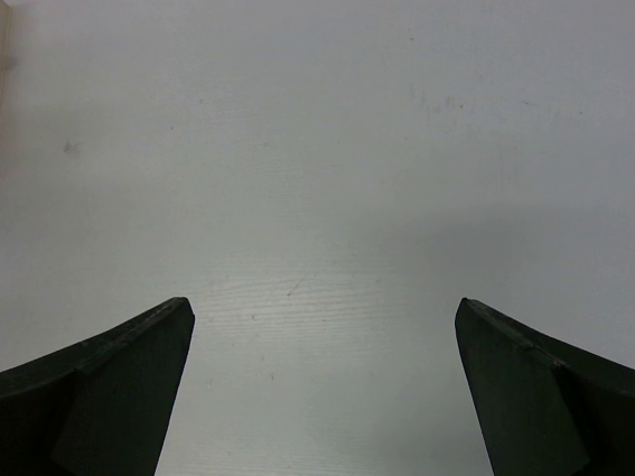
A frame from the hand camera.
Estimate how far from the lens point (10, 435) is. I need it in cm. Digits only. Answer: 6.7
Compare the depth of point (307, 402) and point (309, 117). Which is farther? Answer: point (309, 117)
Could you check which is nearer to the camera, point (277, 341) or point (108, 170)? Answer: point (277, 341)
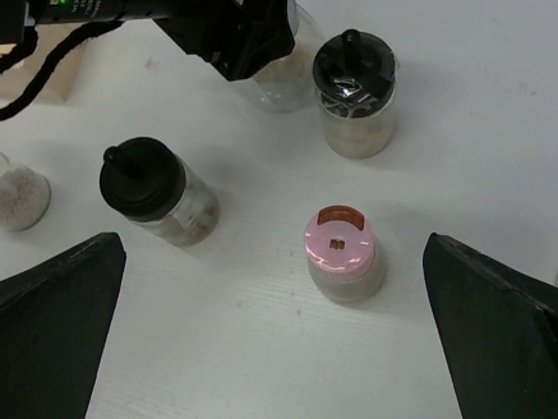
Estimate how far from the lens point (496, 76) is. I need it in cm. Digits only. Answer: 45.5
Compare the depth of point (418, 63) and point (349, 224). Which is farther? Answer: point (418, 63)
